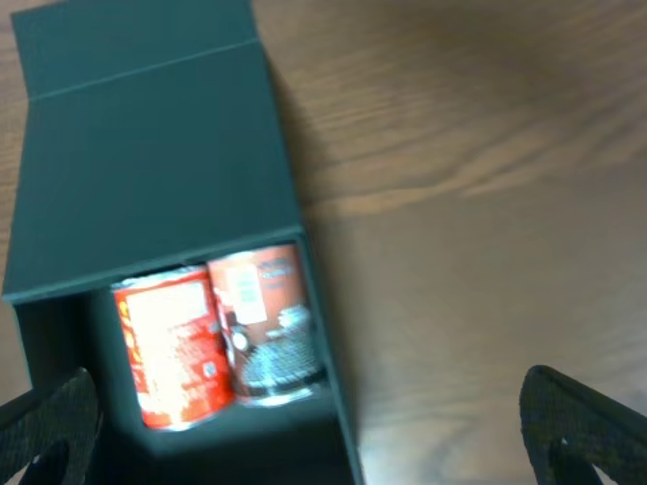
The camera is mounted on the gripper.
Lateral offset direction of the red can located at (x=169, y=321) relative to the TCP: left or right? left
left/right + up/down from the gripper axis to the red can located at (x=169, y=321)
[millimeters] left 89 mm / down 97 mm
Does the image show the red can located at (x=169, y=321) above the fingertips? yes
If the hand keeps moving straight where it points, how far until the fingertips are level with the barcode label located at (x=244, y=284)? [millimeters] 176 mm
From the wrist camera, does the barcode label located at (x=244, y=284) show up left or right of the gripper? left
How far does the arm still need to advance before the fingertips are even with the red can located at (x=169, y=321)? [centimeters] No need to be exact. 17 cm
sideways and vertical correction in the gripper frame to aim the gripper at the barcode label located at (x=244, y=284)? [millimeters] left 39 mm / down 74 mm
